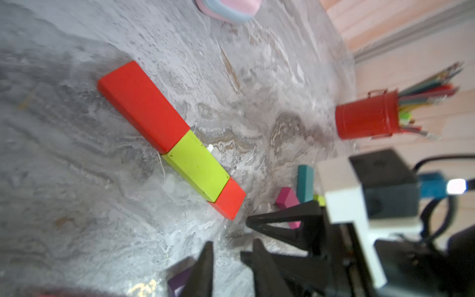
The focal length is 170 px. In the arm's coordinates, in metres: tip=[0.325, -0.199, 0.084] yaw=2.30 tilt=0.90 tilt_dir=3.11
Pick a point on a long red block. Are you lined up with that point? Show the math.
Long red block: at (127, 88)
Spot straight below the gripper: (181, 222)
Error right in the picture: about -0.051 m
Error up in the picture: about 0.093 m
Picture right, in the arm's axes = (cos(yaw), sin(yaw)) = (cos(2.30), sin(2.30)) = (-0.666, 0.746)
Picture up, in the arm's axes = (-sin(yaw), cos(yaw)) = (-0.746, -0.666)
Move = error right * picture right + error up * picture up = -0.051 * (-0.666, 0.746) + 0.093 * (-0.746, -0.666) = (-0.035, -0.100) m
Goal = tip + move = (0.325, -0.199) + (-0.035, -0.100) = (0.290, -0.299) m
Length of the move = sqrt((-0.035)^2 + (-0.100)^2) = 0.106 m
Lined up (within 0.02 m)? 0.106 >= 0.02, so no
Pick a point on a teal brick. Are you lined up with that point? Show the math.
Teal brick: at (305, 170)
Spot straight below the gripper: (181, 222)
Error right in the picture: about 0.204 m
Error up in the picture: about 0.045 m
Picture right, in the arm's axes = (cos(yaw), sin(yaw)) = (cos(2.30), sin(2.30)) = (-0.666, 0.746)
Picture up, in the arm's axes = (-sin(yaw), cos(yaw)) = (-0.746, -0.666)
Move = error right * picture right + error up * picture up = 0.204 * (-0.666, 0.746) + 0.045 * (-0.746, -0.666) = (-0.169, 0.122) m
Goal = tip + move = (0.325, -0.199) + (-0.169, 0.122) = (0.156, -0.077) m
Length of the move = sqrt((-0.169)^2 + 0.122^2) = 0.208 m
Lined up (within 0.02 m)? 0.208 >= 0.02, so no
